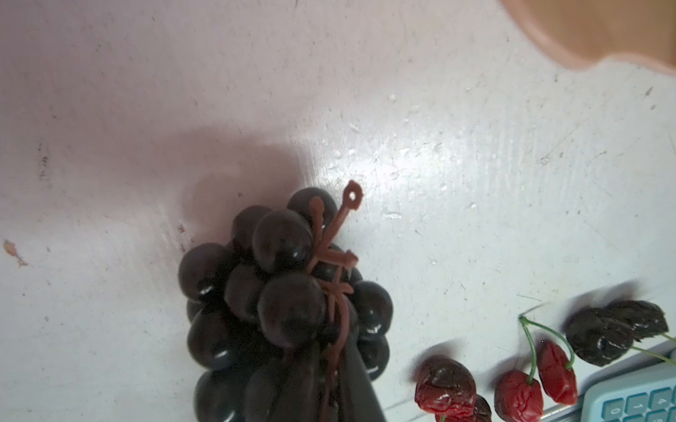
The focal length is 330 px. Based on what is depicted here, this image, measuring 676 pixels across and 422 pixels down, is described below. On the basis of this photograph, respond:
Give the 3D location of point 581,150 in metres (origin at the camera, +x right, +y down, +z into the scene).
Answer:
(0.114, -0.027, 0.158)

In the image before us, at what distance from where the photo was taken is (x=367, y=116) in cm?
12.3

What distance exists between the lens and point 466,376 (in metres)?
0.193

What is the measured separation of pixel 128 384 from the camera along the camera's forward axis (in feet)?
0.514

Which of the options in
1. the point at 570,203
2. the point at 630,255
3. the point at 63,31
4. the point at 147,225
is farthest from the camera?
the point at 630,255

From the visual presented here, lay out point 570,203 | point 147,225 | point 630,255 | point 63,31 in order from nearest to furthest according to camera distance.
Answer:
point 63,31 → point 147,225 → point 570,203 → point 630,255

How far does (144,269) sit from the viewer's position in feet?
0.430

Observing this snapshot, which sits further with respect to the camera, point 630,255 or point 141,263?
point 630,255

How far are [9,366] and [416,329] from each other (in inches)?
7.21

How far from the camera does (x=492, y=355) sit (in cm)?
21.9

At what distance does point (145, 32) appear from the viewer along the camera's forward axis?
9.3 centimetres

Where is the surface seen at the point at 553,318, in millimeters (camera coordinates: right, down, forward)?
(132, 61, 217)

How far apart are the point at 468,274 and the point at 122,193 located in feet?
0.529

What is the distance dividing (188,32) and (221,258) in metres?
0.067

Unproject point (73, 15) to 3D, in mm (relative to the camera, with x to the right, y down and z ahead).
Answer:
(-76, -52, 86)

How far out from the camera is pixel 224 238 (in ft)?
0.438

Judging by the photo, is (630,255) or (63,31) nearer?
(63,31)

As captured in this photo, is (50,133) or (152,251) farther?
(152,251)

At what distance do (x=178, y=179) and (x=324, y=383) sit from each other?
0.264ft

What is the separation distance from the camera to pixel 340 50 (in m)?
0.109

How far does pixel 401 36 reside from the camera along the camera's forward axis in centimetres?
11.1

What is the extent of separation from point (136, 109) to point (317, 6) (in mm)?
67

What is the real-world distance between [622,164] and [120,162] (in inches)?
8.83
